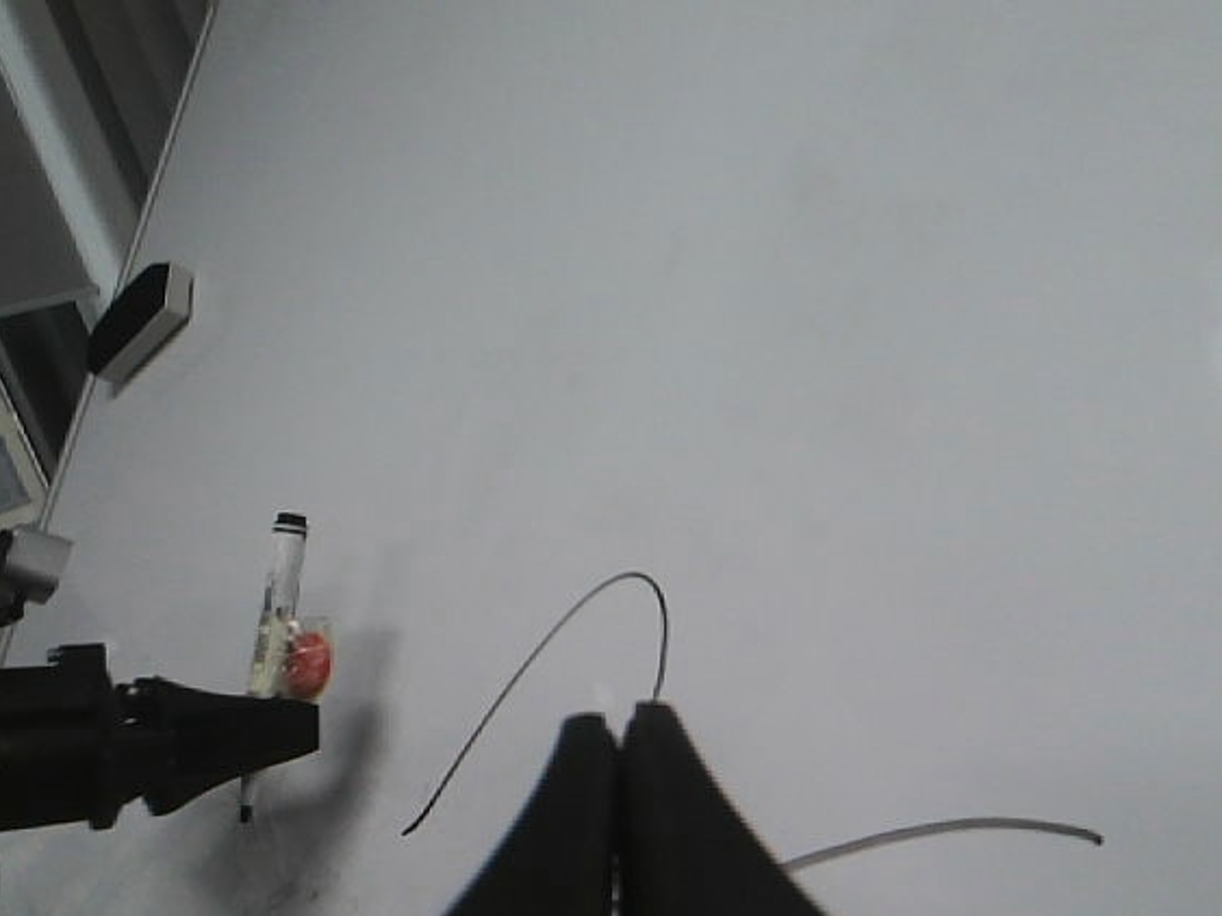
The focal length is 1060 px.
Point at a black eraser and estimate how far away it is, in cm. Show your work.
Location: (135, 320)
Endpoints: (91, 370), (189, 271)
Size in the image = sqrt((189 - 91)^2 + (370 - 271)^2) = 139 px
Physical size: about 10.1 cm
Depth = focal length * physical size / size in the image = 1060 * 10.1 / 139 = 77.0 cm
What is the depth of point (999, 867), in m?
0.310
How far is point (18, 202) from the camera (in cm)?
120.9
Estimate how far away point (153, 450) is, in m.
0.745
